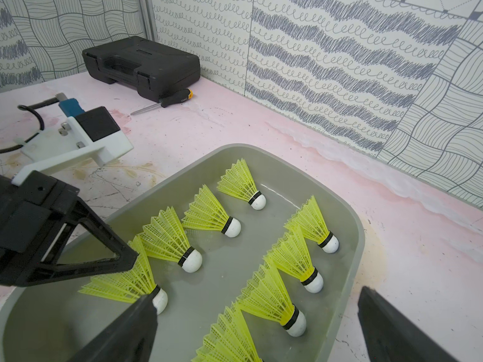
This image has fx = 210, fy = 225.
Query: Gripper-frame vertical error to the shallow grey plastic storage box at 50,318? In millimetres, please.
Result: down by 119 millimetres
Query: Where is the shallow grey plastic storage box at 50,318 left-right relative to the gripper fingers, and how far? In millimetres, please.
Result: left by 206 millimetres
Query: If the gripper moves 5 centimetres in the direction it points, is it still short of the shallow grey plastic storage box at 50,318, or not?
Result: yes
